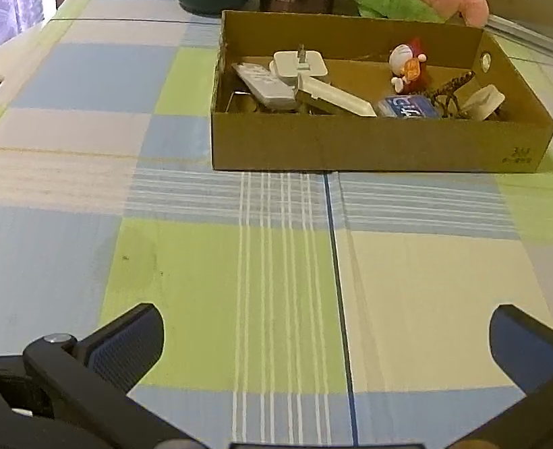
the checked tabletop at (220, 271) z-depth (metres)	0.381
point (543, 217) z-depth (metres)	0.438
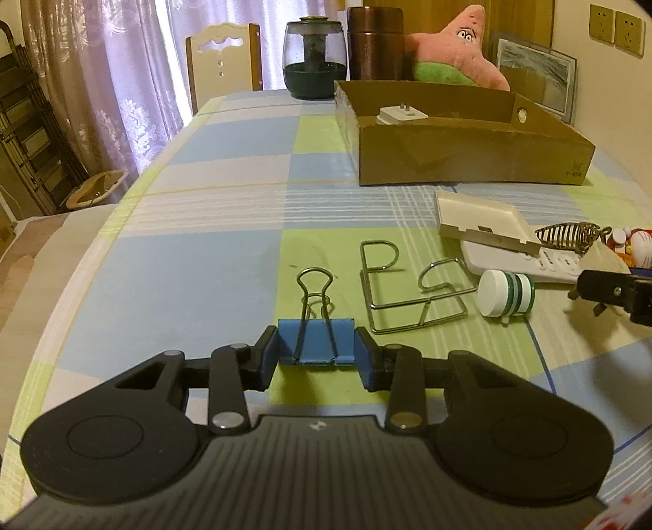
the blue binder clip at (316, 341) z-depth (metres)	0.150
point (331, 59) z-depth (metres)	0.487
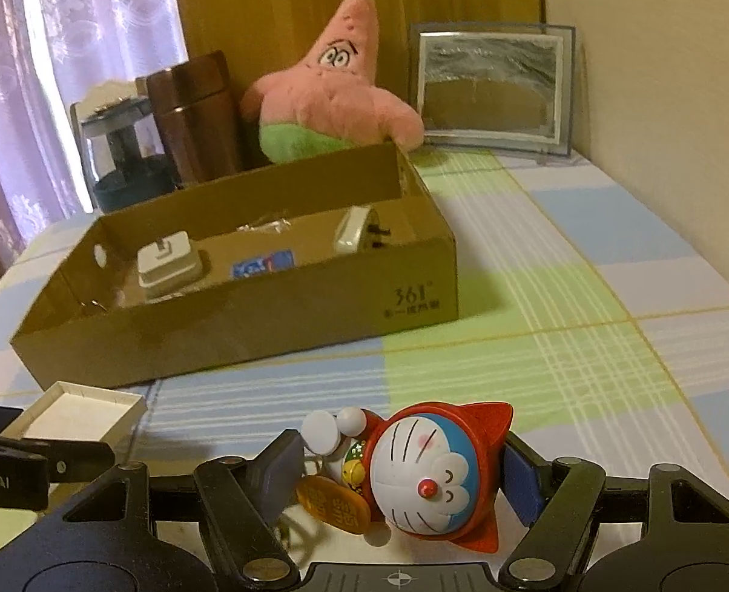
the Doraemon figurine at (430, 484) z-depth (metres)	0.105
point (183, 122) z-depth (metres)	0.496
